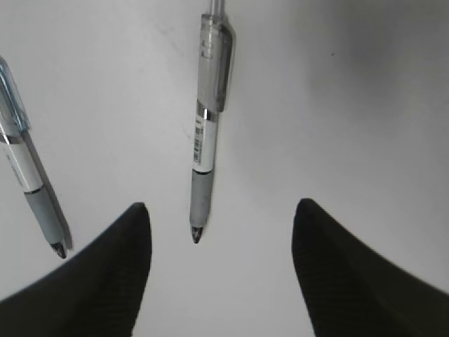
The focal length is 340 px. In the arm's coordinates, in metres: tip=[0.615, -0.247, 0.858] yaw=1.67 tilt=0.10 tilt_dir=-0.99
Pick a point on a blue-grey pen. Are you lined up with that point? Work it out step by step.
Blue-grey pen: at (15, 124)
Going straight down, the gripper lands at: (232, 136)
Error right in the image ≈ -0.118 m
Error up in the image ≈ 0.006 m
Image right, in the arm's axes = (cos(yaw), sin(yaw)) = (cos(1.67), sin(1.67)) = (-0.099, 0.995)
Image up, in the arm's axes = (-sin(yaw), cos(yaw)) = (-0.995, -0.099)
Move = error right × image right + error up × image up = -0.118 × (-0.099, 0.995) + 0.006 × (-0.995, -0.099) = (0.006, -0.118) m
New position = tip + move = (0.615, -0.247) + (0.006, -0.118) = (0.621, -0.365) m
Length of the move = √(0.006² + (-0.118)²) = 0.118 m
Lined up (within 0.02 m)? 0.118 ≥ 0.02, so no
